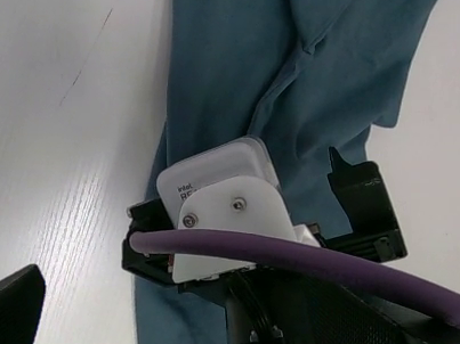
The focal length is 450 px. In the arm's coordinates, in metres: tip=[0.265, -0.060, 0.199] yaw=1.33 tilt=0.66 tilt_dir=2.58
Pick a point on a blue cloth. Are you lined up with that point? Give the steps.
Blue cloth: pixel (296, 38)
Spot straight below the gripper: (110, 175)
Gap right in the picture ≈ 0.141 m
Gap up in the picture ≈ 0.096 m
Picture right, in the arm's axes = (cos(yaw), sin(yaw)) = (cos(1.33), sin(1.33)) = (0.238, 0.971)
Picture up, in the arm's axes = (-sin(yaw), cos(yaw)) = (-0.971, 0.238)
Move = gap right × picture right + gap up × picture up = 0.141 × (0.238, 0.971) + 0.096 × (-0.971, 0.238) = (-0.060, 0.160) m
Goal = tip + move = (0.265, -0.060) + (-0.060, 0.160) = (0.205, 0.100) m
Length of the move = √((-0.060)² + 0.160²) = 0.171 m
Lined up (within 0.02 m)? 0.171 ≥ 0.02, so no
